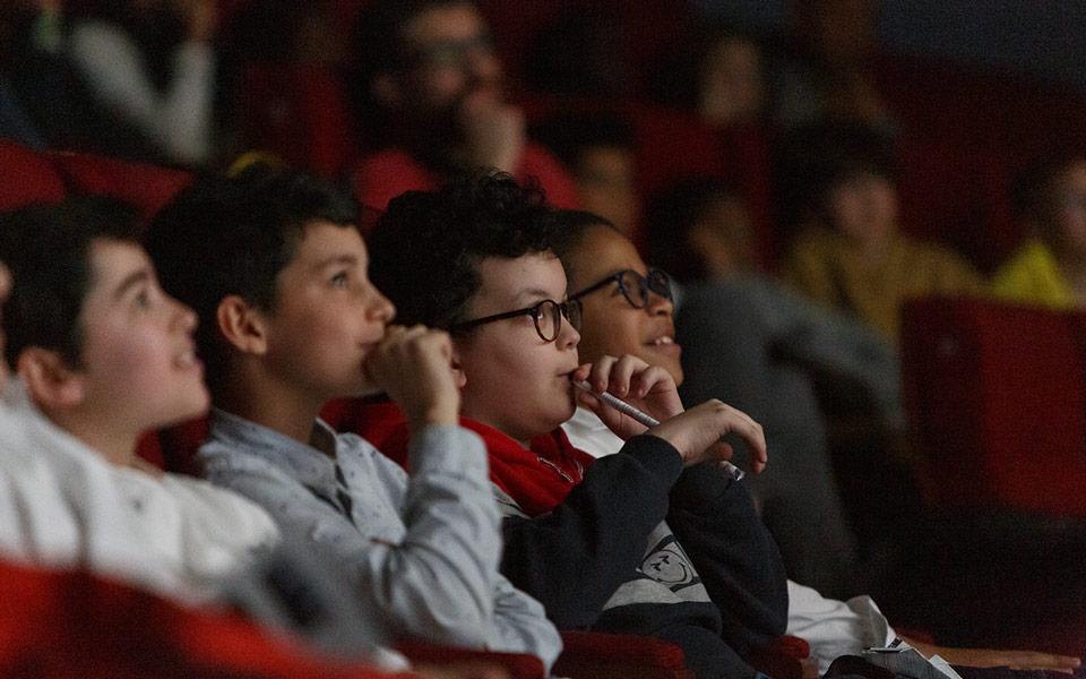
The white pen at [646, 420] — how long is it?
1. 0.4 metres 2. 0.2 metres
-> 2.
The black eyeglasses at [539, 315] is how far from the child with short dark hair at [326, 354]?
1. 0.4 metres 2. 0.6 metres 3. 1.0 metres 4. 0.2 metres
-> 4.
